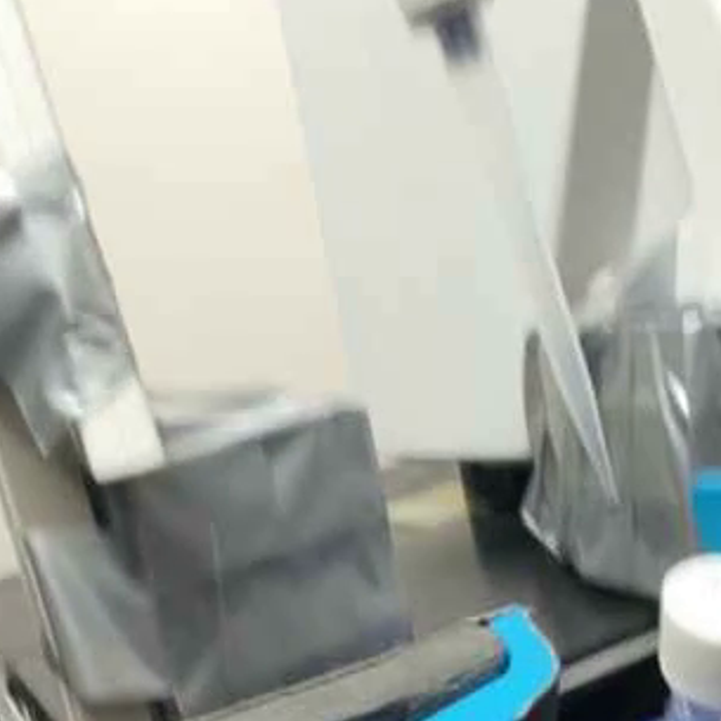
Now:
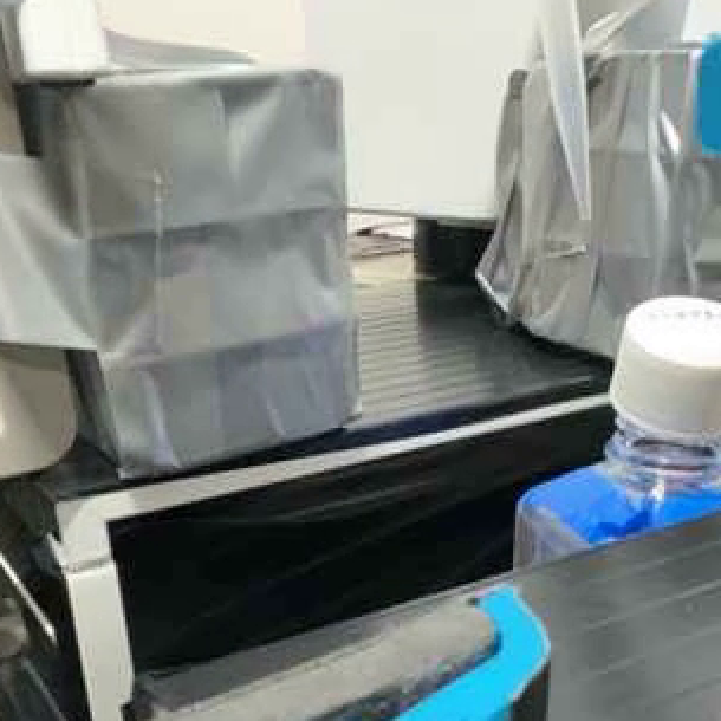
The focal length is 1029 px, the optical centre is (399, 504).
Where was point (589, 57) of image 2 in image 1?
[587, 334]
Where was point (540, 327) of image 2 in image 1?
[589, 568]
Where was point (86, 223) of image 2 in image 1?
[153, 580]
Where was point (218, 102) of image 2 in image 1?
[260, 454]
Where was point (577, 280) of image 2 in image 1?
[616, 523]
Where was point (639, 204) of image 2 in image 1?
[661, 456]
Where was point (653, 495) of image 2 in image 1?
out of view
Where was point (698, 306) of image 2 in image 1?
out of view
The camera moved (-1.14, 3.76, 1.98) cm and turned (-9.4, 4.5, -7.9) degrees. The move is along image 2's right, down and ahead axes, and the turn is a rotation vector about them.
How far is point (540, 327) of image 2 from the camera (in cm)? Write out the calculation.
Same point in image 1: (589, 568)
Lens distortion: small
Corrected for the turn = (589, 568) rotated by (9.4, -4.5, 7.9) degrees = (508, 419)
Parallax in y = 419 − 327 = 92 px
Pixels from centre = 419 − 504 = -85 px
Depth = (focal length × move down − pixels from centre × move ahead) ÷ parallax = (1029 × 3.76 − (-85) × 1.98) ÷ 92 = (3869.04 − (-168.3)) ÷ 92 = 4037.34 ÷ 92 = 43.9 cm
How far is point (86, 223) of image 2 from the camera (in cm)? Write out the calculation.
Same point in image 1: (153, 580)
Lens distortion: small
Corrected for the turn = (153, 580) rotated by (9.4, -4.5, 7.9) degrees = (68, 370)
Parallax in y = 370 − 223 = 147 px
Pixels from centre = 370 − 504 = -134 px
Depth = (focal length × move down − pixels from centre × move ahead) ÷ parallax = (1029 × 3.76 − (-134) × 1.98) ÷ 147 = (3869.04 − (-265.32)) ÷ 147 = 4134.36 ÷ 147 = 28.1 cm
